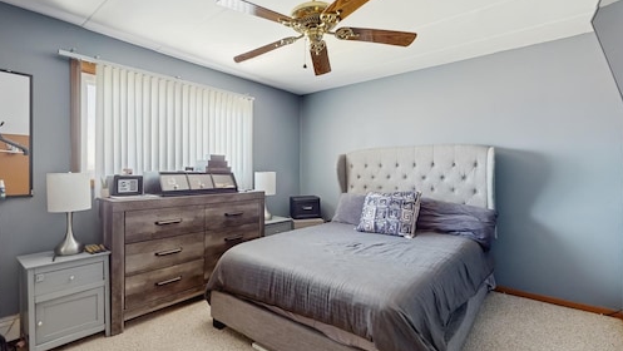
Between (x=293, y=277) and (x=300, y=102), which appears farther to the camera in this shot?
(x=300, y=102)

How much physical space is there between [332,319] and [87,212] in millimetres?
2286

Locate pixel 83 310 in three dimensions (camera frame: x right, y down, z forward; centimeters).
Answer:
(-166, 98, 212)

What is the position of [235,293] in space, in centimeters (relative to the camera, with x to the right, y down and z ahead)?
(-57, 87, 222)

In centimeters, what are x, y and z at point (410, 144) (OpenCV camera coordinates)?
(118, -38, 375)

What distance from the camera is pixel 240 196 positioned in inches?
124

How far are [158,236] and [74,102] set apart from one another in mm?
1333

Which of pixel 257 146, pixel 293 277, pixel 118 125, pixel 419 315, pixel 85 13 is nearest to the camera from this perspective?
pixel 419 315

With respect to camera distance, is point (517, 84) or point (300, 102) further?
point (300, 102)

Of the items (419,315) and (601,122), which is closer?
(419,315)

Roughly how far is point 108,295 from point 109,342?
0.33 metres

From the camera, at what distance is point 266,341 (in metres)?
2.01

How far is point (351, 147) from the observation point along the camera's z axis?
4246mm

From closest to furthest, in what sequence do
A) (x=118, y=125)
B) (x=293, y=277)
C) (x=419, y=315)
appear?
(x=419, y=315)
(x=293, y=277)
(x=118, y=125)

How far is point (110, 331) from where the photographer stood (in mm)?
2234

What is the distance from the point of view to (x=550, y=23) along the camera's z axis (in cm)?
260

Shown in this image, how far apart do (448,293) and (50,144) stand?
3.12 m

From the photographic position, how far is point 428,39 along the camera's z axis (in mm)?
2853

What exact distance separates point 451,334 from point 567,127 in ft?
7.48

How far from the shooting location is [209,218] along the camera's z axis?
289 centimetres

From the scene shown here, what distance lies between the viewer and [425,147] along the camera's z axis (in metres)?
3.51

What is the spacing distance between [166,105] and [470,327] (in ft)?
11.1

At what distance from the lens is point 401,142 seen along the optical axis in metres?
3.83
